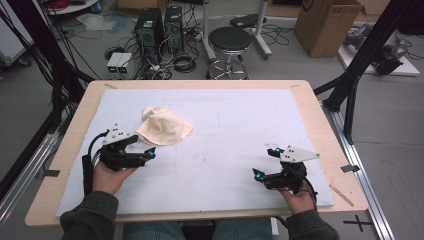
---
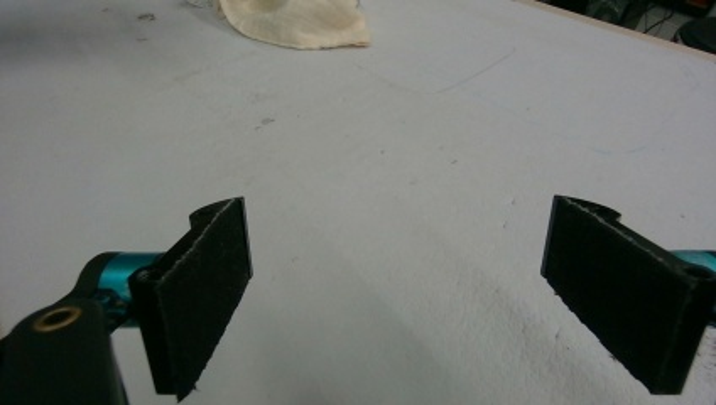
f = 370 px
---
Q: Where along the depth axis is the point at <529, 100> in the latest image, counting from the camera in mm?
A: 271
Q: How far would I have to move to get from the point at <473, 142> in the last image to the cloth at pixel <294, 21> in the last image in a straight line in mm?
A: 204
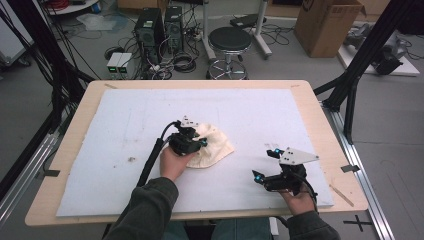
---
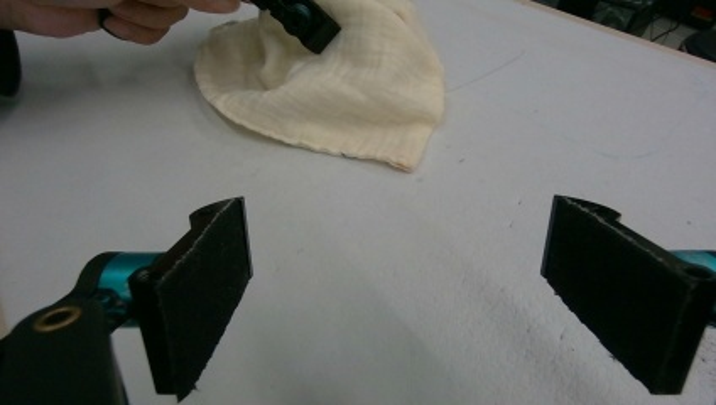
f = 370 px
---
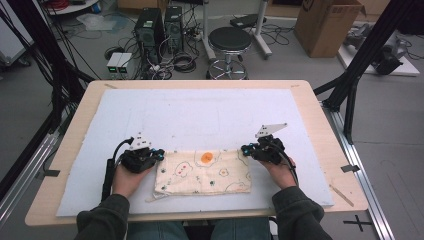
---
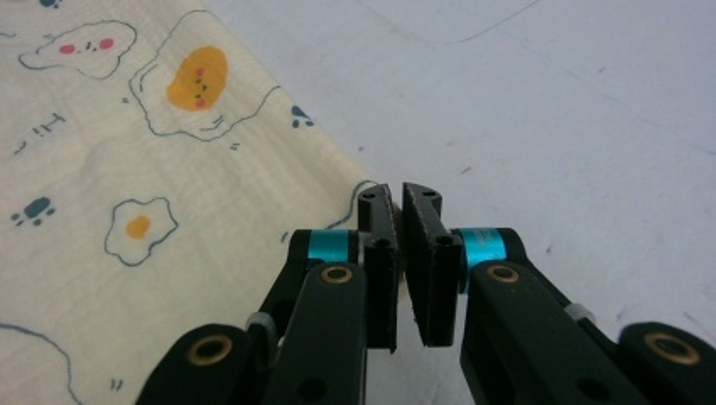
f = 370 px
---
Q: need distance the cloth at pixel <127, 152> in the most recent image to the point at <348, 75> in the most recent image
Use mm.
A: 139
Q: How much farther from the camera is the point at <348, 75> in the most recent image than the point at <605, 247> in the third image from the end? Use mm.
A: 143
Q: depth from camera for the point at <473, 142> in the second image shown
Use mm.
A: 235
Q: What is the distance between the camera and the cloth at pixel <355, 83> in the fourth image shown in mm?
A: 228
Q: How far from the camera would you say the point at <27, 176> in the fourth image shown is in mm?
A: 202
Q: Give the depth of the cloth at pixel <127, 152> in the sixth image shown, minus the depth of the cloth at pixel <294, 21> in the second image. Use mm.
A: -114
